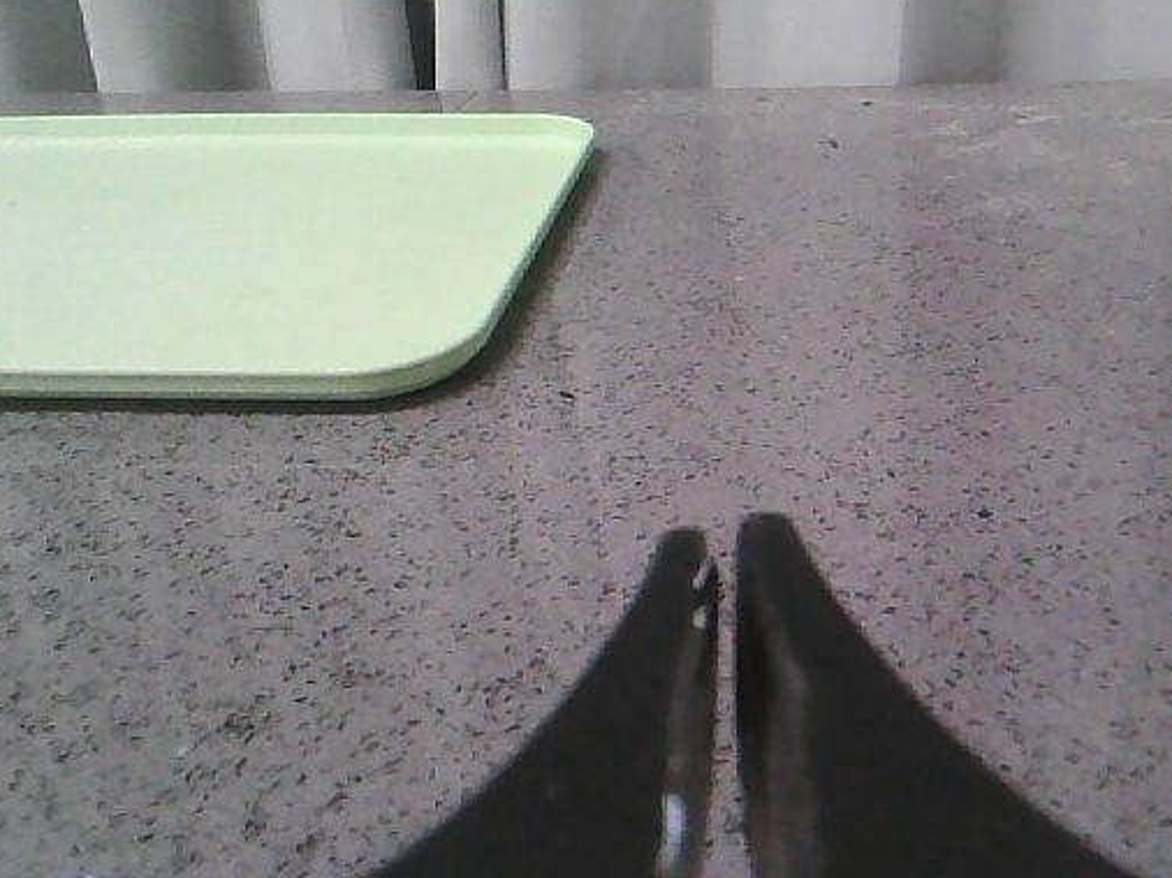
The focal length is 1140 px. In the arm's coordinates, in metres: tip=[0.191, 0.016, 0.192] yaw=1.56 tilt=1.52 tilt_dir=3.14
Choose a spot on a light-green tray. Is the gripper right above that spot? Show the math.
Light-green tray: pixel (177, 253)
Where the gripper would land: below the picture
Offset right in the picture ≈ -0.214 m
Offset up in the picture ≈ 0.304 m
Picture right, in the arm's axes = (cos(yaw), sin(yaw)) = (cos(1.56), sin(1.56)) = (0.011, 1.000)
Picture up, in the arm's axes = (-sin(yaw), cos(yaw)) = (-1.000, 0.011)
Move = offset right × picture right + offset up × picture up = -0.214 × (0.011, 1.000) + 0.304 × (-1.000, 0.011) = (-0.306, -0.211) m
New position = tip + move = (0.191, 0.016) + (-0.306, -0.211) = (-0.115, -0.195) m
Length of the move = √((-0.306)² + (-0.211)²) = 0.372 m
Lined up (within 0.02 m)? 0.372 ≥ 0.02, so no
